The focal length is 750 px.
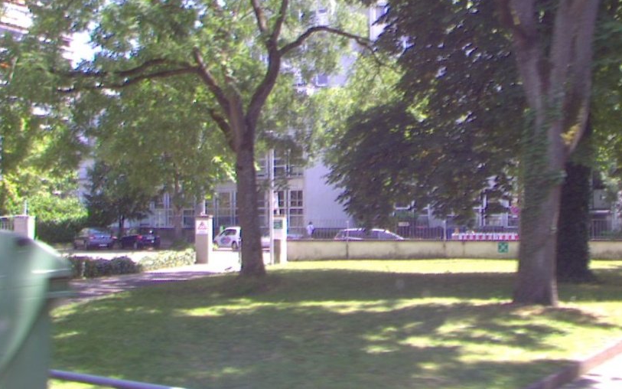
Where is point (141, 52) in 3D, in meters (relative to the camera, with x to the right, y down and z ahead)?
(-3.78, -3.06, 17.41)

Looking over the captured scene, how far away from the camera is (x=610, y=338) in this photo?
8.79m

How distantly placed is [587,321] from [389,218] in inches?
440

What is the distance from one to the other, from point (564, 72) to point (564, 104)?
0.45 m

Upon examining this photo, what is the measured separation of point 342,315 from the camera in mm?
10990

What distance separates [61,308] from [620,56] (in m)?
12.4

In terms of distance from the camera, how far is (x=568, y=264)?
17139mm

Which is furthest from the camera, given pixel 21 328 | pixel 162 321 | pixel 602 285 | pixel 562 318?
pixel 602 285

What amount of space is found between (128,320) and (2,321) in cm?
727

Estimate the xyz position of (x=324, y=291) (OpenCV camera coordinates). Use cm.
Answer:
(31, 185, 1496)

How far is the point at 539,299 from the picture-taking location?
1078 cm

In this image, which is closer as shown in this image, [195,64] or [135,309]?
[135,309]

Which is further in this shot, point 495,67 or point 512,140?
point 495,67

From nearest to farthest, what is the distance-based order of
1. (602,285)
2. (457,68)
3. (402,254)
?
(602,285)
(457,68)
(402,254)

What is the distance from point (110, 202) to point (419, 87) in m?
42.1

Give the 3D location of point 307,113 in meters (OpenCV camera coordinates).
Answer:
(-0.08, -2.37, 23.27)

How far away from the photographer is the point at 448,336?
869 cm

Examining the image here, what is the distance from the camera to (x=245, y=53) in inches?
613

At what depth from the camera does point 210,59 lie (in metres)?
18.8

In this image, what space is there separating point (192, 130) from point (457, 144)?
7.32m

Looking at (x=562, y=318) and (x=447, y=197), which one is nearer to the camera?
(x=562, y=318)

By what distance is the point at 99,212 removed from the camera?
57135mm

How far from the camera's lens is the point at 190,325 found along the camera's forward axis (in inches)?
397
